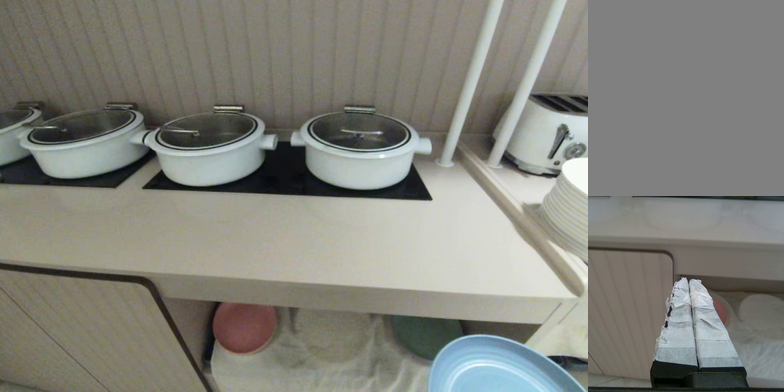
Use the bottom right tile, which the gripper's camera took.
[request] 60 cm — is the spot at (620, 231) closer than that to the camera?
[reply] Yes
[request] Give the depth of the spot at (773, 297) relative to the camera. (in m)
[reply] Roughly 0.864 m
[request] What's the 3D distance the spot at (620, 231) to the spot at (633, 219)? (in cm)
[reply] Roughly 6.7 cm
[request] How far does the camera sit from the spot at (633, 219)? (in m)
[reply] Roughly 0.444 m
